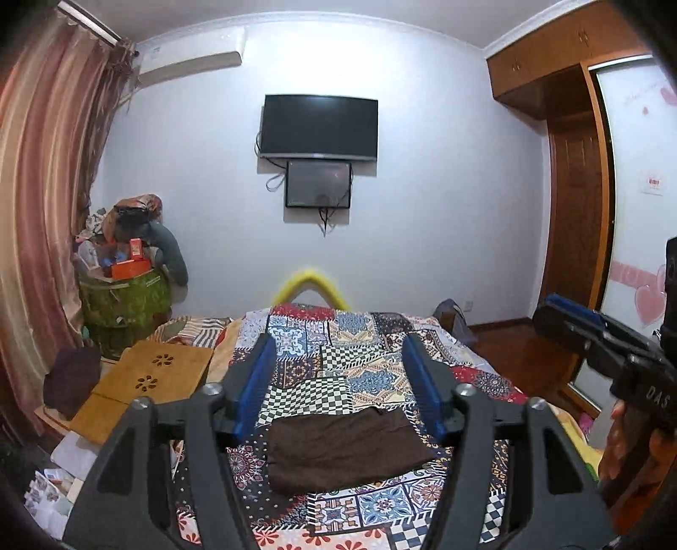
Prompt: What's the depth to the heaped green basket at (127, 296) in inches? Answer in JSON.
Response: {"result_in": 43.6}

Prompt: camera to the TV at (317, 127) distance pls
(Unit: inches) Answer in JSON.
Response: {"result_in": 56.0}

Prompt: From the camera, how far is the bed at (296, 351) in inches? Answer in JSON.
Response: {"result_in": 31.2}

